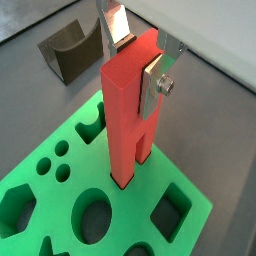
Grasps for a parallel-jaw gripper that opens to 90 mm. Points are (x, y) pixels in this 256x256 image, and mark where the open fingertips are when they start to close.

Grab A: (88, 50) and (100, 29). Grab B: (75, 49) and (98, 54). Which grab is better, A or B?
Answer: B

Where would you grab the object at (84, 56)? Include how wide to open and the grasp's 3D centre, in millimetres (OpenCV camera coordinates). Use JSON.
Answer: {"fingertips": [[81, 36], [107, 42]], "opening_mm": 66, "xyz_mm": [-72, -160, 370]}

